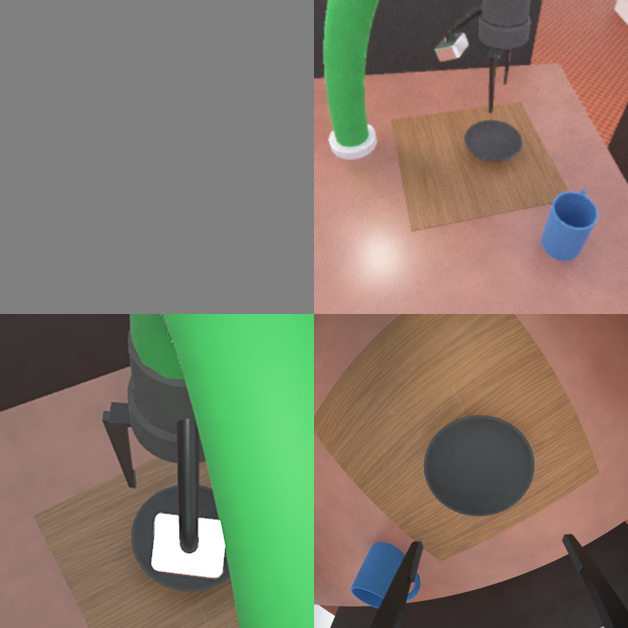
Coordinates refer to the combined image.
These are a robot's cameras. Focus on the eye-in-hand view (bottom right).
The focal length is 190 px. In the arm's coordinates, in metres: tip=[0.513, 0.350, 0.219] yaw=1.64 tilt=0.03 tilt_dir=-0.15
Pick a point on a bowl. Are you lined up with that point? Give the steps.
Bowl: at (479, 465)
Going straight down, the gripper lands at: (485, 462)
Gap right in the picture ≈ -0.007 m
Gap up in the picture ≈ -0.004 m
Picture right, in the arm's axes = (cos(yaw), sin(yaw)) = (cos(1.64), sin(1.64)) = (-0.069, 0.998)
Picture up, in the arm's axes = (-sin(yaw), cos(yaw)) = (-0.998, -0.069)
Move = gap right × picture right + gap up × picture up = -0.007 × (-0.069, 0.998) + (-0.004) × (-0.998, -0.069) = (0.004, -0.007) m
Target = tip + move = (0.513, 0.350) + (0.004, -0.007) = (0.517, 0.343) m
Length of the move = √(0.004² + (-0.007)²) = 0.008 m
Lined up (within 0.02 m)? 0.008 < 0.02, so yes
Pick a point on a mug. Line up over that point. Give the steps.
Mug: at (379, 574)
Going straight down, the gripper lands at: (485, 462)
Gap right in the picture ≈ -0.157 m
Gap up in the picture ≈ -0.149 m
Picture right, in the arm's axes = (cos(yaw), sin(yaw)) = (cos(1.64), sin(1.64)) = (-0.069, 0.998)
Picture up, in the arm's axes = (-sin(yaw), cos(yaw)) = (-0.998, -0.069)
Move = gap right × picture right + gap up × picture up = -0.157 × (-0.069, 0.998) + (-0.149) × (-0.998, -0.069) = (0.160, -0.146) m
Target = tip + move = (0.513, 0.350) + (0.160, -0.146) = (0.673, 0.204) m
Length of the move = √(0.160² + (-0.146)²) = 0.217 m
Lined up already (within 0.02 m)? 0.217 ≥ 0.02, so no
